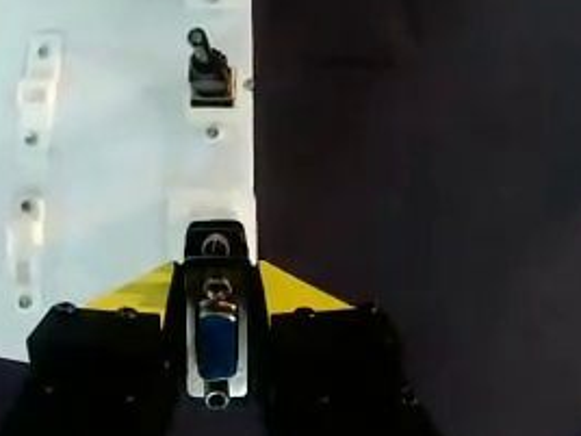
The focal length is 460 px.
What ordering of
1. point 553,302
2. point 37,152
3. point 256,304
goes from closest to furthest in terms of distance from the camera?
point 256,304
point 37,152
point 553,302

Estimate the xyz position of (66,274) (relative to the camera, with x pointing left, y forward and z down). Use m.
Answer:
(0.092, 0.176, 0.028)

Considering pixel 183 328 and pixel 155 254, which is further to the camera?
pixel 155 254

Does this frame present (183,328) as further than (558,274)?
No

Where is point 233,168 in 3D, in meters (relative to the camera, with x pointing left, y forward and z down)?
(0.023, 0.184, -0.020)

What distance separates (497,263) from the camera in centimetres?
21.1

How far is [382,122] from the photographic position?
0.664ft

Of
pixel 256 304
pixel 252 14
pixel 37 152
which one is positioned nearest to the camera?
pixel 256 304

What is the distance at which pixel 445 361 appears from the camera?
0.21 meters

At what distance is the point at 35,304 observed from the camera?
0.567 ft

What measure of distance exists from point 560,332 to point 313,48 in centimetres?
20.2

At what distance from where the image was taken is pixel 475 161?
209 mm

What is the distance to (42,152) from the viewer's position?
174 mm

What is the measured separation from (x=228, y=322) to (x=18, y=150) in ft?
0.46

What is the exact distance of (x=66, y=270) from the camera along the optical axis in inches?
6.92

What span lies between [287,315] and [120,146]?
0.418ft

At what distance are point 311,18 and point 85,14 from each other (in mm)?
105

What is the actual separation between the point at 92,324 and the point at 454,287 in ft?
0.57

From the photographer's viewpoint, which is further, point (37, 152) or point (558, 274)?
point (558, 274)

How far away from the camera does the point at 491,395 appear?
0.688ft

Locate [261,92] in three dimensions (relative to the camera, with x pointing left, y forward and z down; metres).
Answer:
(0.012, 0.194, -0.054)

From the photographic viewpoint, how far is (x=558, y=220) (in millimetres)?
217

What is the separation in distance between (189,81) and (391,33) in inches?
4.04
